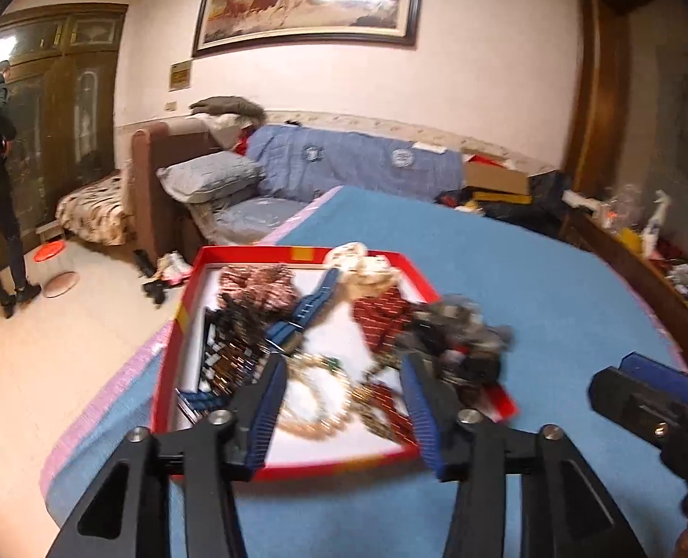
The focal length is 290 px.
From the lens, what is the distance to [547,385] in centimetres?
24.9

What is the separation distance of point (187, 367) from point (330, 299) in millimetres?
167

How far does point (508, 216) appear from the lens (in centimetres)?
127.9

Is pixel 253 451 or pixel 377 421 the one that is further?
pixel 377 421

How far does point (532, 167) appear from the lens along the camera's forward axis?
1616mm

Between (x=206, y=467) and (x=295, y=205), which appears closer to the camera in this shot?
(x=206, y=467)

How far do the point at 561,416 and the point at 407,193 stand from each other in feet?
5.23

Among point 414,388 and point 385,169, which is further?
point 385,169

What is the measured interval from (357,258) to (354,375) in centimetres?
12.8

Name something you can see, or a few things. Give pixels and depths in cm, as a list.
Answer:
- beads [321,406]: 20.4 cm

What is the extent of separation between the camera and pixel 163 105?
7.036ft

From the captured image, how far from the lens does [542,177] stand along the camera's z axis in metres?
1.45

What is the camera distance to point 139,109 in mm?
2223

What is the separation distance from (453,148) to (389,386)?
6.335ft

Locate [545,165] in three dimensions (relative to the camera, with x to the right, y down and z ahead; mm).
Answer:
(1401, -801, 1578)

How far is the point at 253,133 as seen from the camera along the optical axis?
1.90 m

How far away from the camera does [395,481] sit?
0.538 ft

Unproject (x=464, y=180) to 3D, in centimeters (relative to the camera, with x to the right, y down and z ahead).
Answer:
(65.1, -53.7, 142.3)
